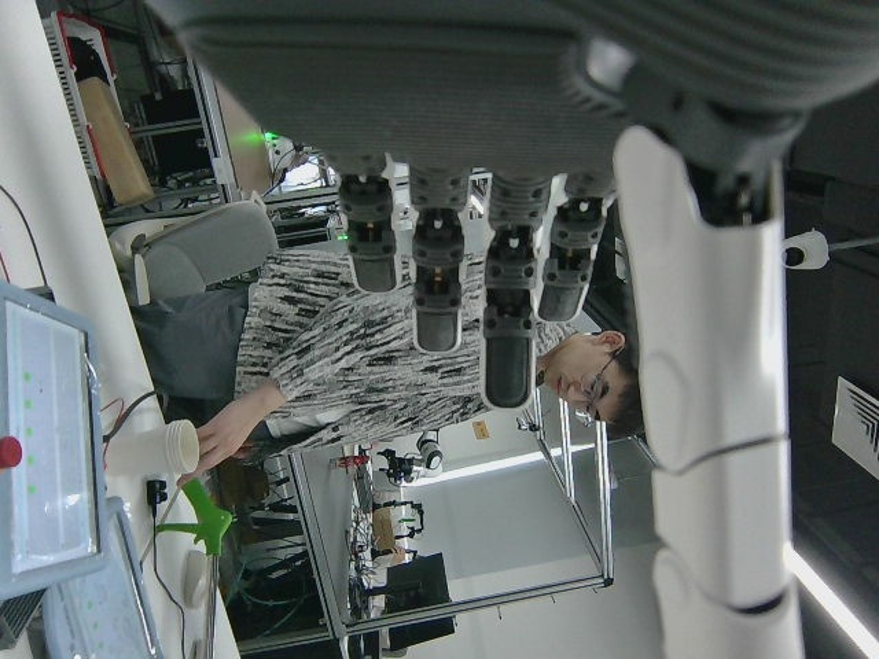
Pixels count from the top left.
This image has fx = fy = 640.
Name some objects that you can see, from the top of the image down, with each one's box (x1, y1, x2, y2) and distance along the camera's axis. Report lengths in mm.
1. gray office chair: [110, 198, 277, 305]; 1623 mm
2. red round knob: [0, 437, 22, 468]; 560 mm
3. black cable connector: [146, 479, 168, 520]; 1063 mm
4. green plastic trigger tool: [157, 479, 232, 556]; 1110 mm
5. clear plastic tray: [43, 497, 163, 659]; 817 mm

